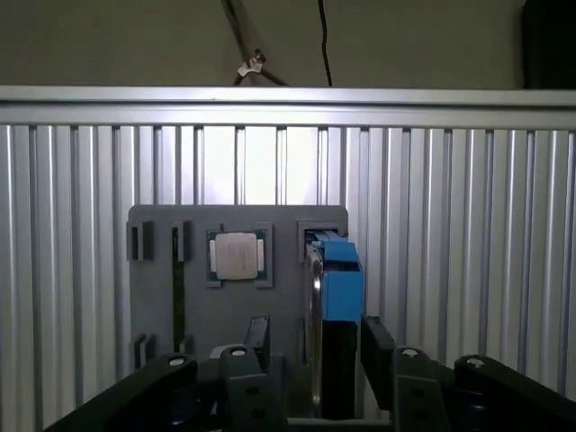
**Question:** Is it the case that the point at (x=485, y=76) lies farther from the camera than the disk at pixel (x=339, y=286)?
**Answer:** Yes.

**Question:** Is it the case that the point at (x=490, y=47) lies farther from the camera than the point at (x=66, y=125)?
**Answer:** Yes.

**Question:** Is it the case that the point at (x=529, y=267) lies farther from the camera than the point at (x=323, y=327)?
**Answer:** Yes.

**Question:** Is it the case that the point at (x=553, y=314) lies farther from the camera than the point at (x=403, y=81)?
**Answer:** No.

